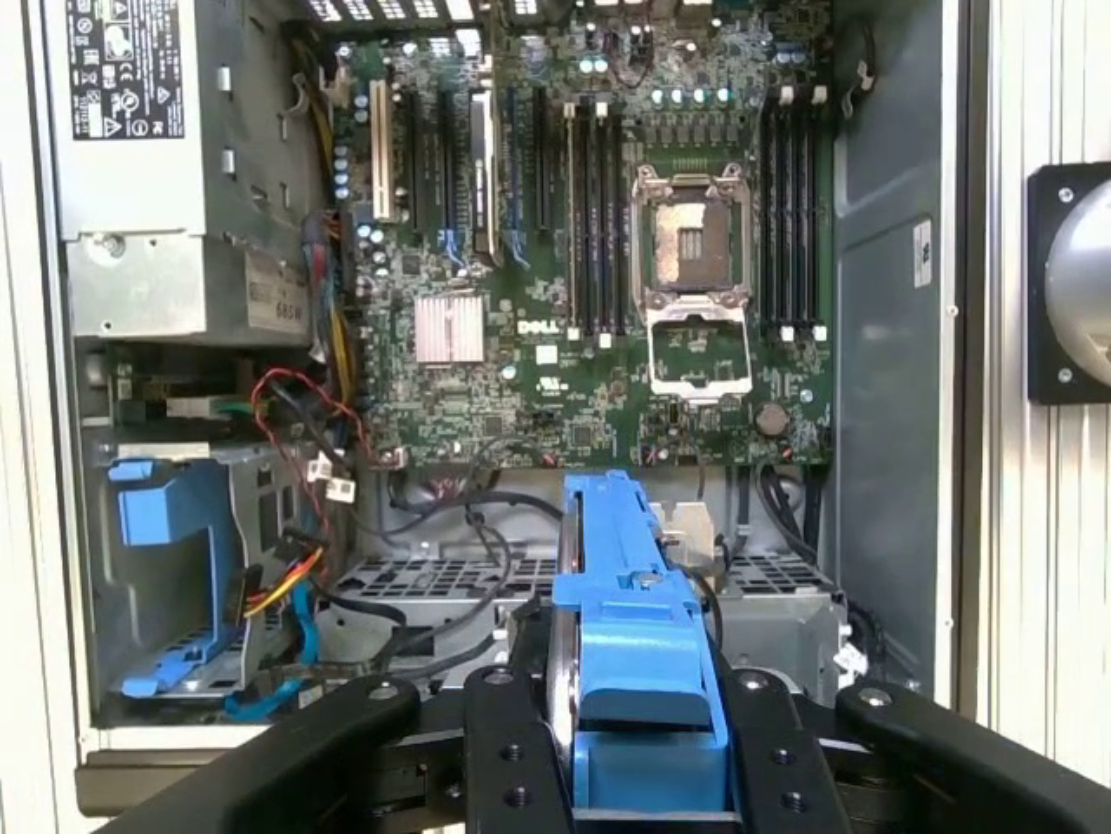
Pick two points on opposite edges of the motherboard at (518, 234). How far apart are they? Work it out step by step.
Physical size: about 31.6 cm
Edges: (344, 236), (830, 233)
Apparent size = sqrt((830 - 344)^2 + (236 - 233)^2) = 486 px
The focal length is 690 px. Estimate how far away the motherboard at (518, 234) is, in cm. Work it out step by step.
Distance = focal length * physical size / apparent size = 690 * 31.6 / 486 = 44.9 cm
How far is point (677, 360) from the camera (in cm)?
45.2
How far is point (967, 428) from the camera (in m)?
0.31
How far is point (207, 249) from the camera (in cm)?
31.2
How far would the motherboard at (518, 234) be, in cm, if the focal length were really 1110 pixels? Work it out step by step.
Distance = focal length * physical size / apparent size = 1110 * 31.6 / 486 = 72.2 cm
